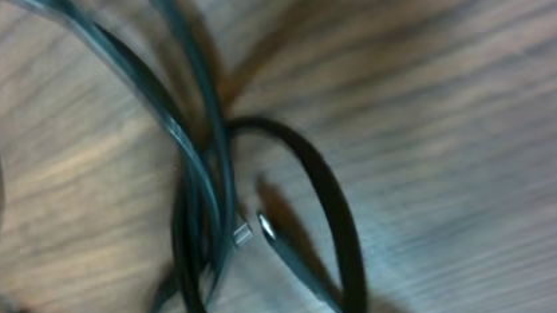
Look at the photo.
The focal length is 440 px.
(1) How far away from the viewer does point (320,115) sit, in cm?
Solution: 13.2 centimetres
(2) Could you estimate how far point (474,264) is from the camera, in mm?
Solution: 151 millimetres
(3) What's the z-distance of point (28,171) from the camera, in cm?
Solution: 14.1 centimetres
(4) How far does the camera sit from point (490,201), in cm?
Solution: 14.2 centimetres
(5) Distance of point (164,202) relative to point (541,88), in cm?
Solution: 11.7 centimetres
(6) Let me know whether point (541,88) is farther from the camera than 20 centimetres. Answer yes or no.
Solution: No
